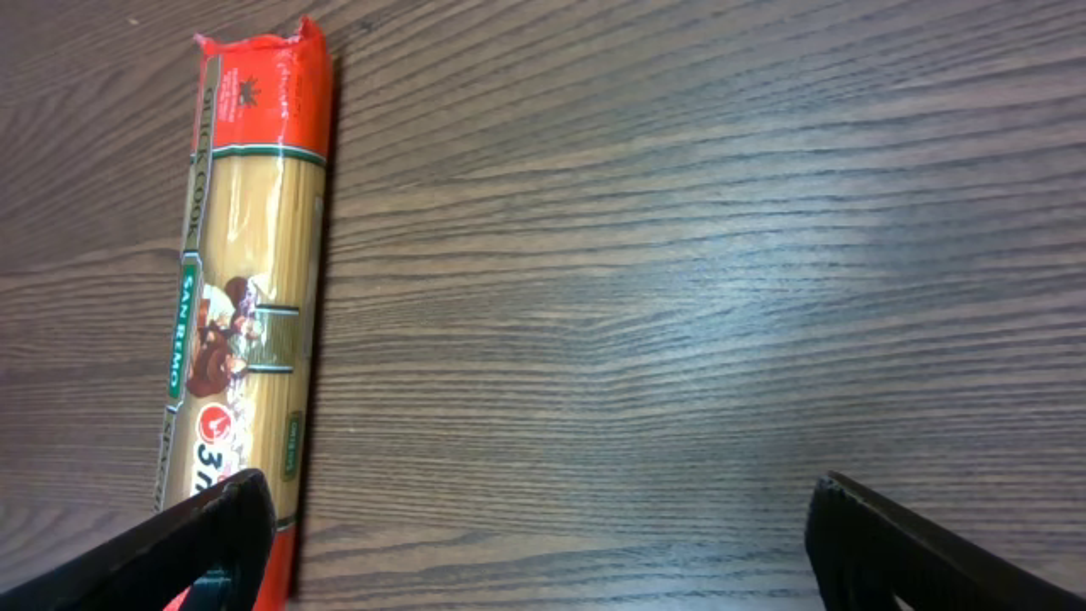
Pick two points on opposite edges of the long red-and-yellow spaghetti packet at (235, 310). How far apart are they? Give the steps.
Real size ~ 7.1 cm
Opposite edges: (178, 305), (313, 317)
Size in pixels = sqrt((313 - 178)**2 + (317 - 305)**2) = 136 px
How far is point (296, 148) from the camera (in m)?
0.261
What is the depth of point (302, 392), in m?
0.272
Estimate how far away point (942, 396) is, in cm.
18.6
